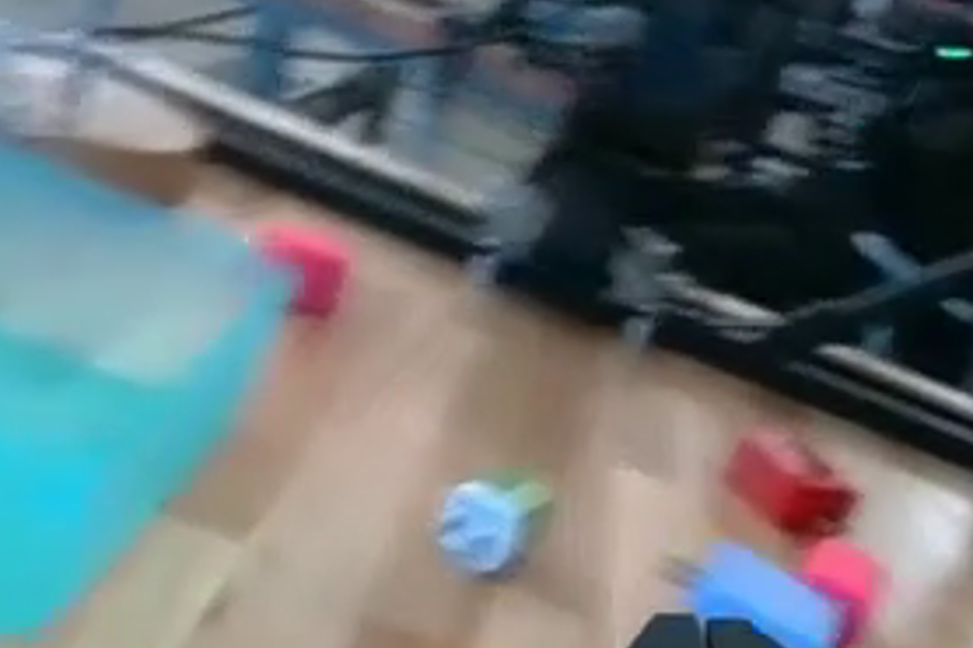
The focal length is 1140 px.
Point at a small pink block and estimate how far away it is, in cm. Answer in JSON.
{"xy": [845, 572], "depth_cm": 49.5}
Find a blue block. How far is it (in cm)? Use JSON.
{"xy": [750, 590], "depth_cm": 45.1}
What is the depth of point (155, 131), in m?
0.631
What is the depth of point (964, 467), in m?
0.810
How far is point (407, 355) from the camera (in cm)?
54.3
